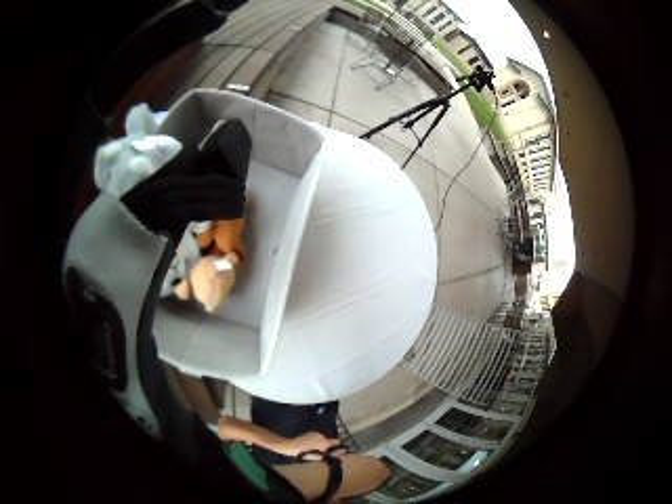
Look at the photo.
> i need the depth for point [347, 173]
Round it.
0.42 m
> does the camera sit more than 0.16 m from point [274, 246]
Yes
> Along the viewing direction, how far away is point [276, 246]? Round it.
0.33 m
